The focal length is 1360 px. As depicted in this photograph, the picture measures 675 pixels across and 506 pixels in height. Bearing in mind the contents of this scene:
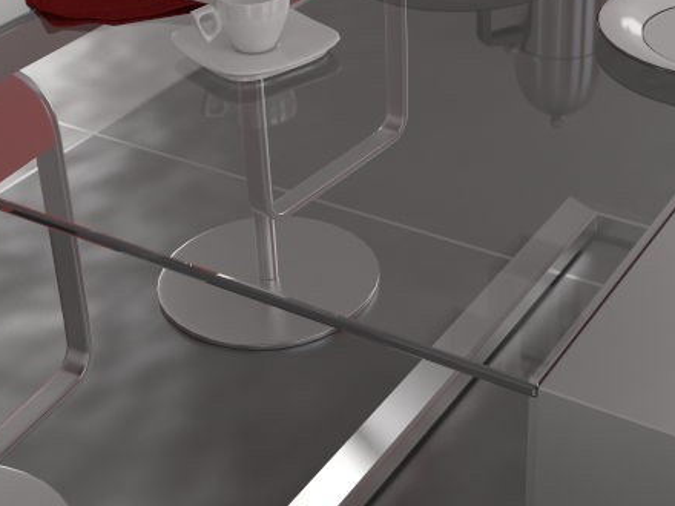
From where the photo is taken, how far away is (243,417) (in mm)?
2280

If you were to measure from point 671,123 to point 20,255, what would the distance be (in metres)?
1.95

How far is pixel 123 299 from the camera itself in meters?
2.58

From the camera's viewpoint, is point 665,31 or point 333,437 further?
point 333,437

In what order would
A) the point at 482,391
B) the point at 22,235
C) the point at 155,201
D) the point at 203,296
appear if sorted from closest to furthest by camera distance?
the point at 155,201, the point at 482,391, the point at 203,296, the point at 22,235

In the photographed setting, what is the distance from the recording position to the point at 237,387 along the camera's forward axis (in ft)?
7.70

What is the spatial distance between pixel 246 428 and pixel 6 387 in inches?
17.3

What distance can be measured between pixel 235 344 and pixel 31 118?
1423mm

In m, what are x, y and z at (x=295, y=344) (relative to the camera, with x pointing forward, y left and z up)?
(2.43, 0.07, -0.16)

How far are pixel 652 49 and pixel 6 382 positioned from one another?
5.22ft

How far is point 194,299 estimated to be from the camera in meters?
2.55

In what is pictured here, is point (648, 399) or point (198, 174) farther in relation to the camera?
point (198, 174)

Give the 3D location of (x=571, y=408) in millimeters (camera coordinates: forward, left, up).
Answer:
(735, -125, -83)

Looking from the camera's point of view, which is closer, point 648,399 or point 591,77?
point 648,399

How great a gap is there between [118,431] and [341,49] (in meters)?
1.29

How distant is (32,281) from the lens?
2643 mm

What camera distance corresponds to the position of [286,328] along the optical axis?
2.46 meters

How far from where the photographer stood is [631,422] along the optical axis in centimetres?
72

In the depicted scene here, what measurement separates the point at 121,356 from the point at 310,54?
56.8 inches

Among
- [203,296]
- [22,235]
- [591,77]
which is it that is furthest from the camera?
[22,235]

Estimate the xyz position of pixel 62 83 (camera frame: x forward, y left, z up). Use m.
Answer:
(1.08, 0.22, 0.13)

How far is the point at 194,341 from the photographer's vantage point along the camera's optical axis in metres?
2.46
